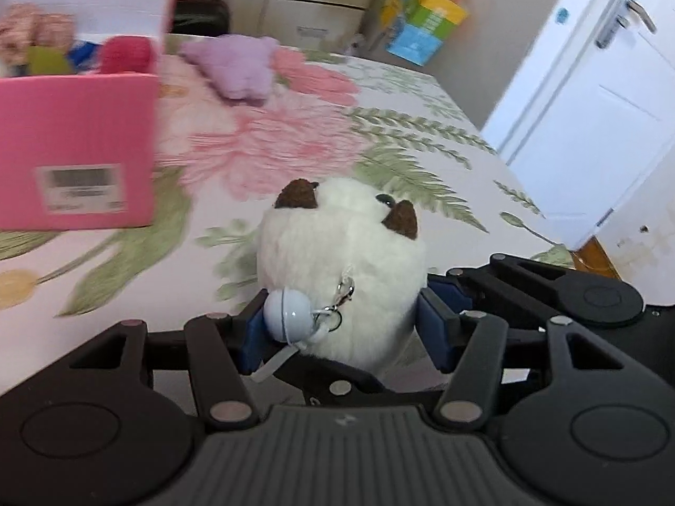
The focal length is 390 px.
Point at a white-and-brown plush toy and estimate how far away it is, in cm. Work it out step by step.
Position in the image: (331, 231)
Edge pixels: (257, 244), (418, 293)
Size in pixels = sqrt((418 - 257)^2 + (293 - 244)^2) = 168 px
Real size ≈ 6.6 cm
Depth = focal length * real size / size in pixels = 390 * 6.6 / 168 = 15.3 cm
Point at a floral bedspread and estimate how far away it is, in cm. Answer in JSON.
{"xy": [471, 198], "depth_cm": 37.0}
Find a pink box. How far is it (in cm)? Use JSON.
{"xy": [10, 153], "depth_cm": 14.5}
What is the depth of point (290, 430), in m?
0.055
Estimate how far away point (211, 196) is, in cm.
26.4
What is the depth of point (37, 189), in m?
0.169
